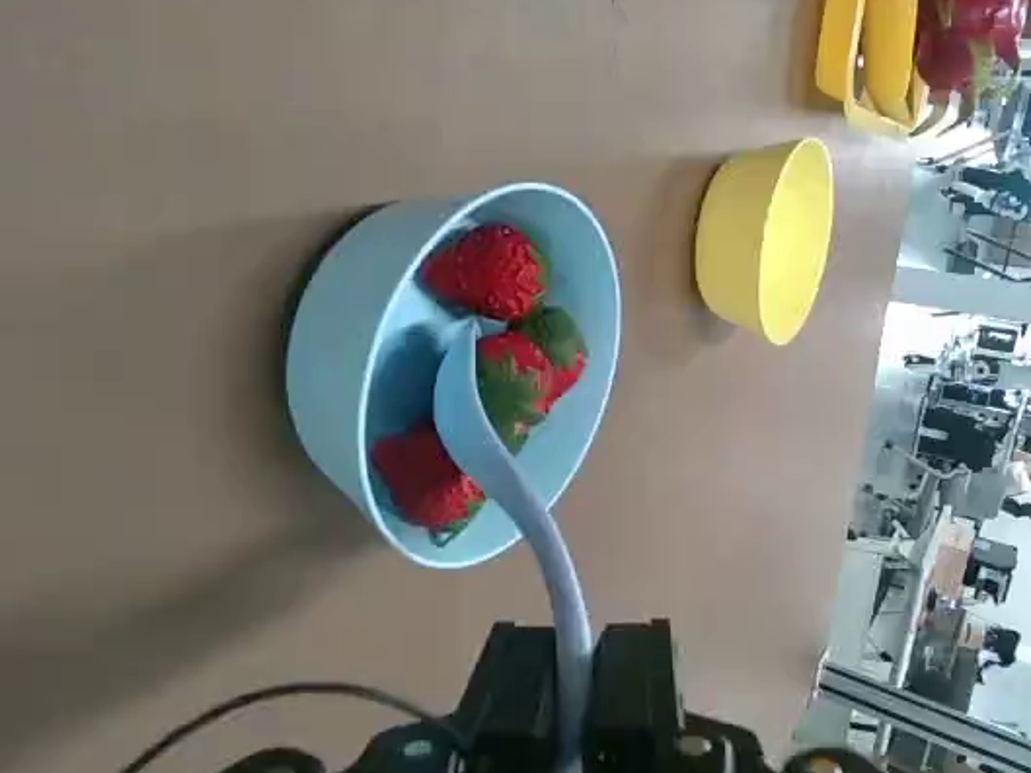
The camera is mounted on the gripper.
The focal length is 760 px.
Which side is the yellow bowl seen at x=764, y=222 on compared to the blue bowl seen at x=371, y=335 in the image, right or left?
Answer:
right
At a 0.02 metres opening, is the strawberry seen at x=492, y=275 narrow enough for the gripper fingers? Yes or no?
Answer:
no
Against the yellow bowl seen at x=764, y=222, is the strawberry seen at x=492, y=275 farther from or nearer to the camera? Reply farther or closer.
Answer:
closer
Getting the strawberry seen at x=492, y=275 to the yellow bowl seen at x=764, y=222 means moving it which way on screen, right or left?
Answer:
right
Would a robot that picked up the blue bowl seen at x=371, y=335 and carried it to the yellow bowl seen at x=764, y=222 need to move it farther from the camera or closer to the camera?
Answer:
farther
